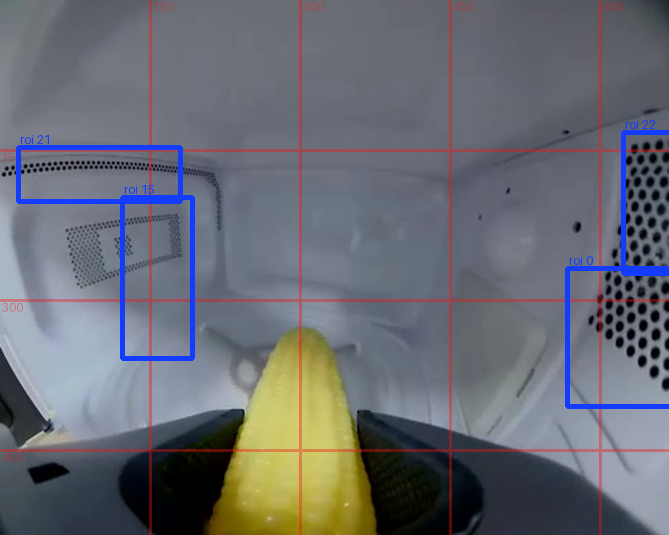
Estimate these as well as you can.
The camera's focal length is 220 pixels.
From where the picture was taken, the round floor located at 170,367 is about 13.4 cm away.
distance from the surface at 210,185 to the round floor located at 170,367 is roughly 21.7 cm
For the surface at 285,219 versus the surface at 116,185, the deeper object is the surface at 285,219.
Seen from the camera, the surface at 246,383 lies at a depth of 14.3 cm.
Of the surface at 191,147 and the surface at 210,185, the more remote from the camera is the surface at 210,185.
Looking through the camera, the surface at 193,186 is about 21.6 cm away.
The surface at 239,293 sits 28.2 cm from the camera.
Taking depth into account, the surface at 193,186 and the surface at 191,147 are 5.8 cm apart.
